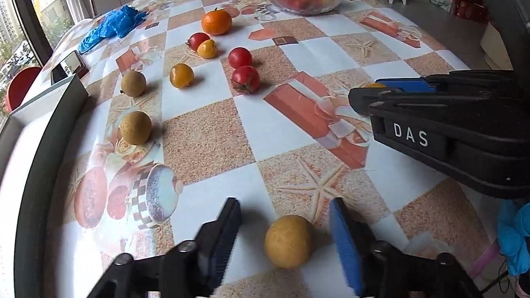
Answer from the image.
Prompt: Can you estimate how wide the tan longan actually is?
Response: 2.3 cm

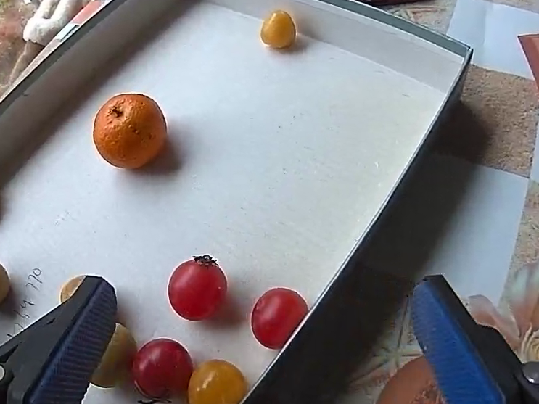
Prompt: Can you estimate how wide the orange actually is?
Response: 3.7 cm

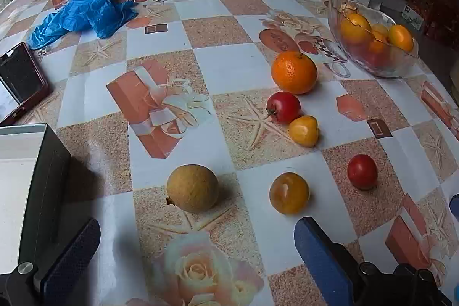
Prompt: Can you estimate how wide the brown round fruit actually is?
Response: 2.9 cm

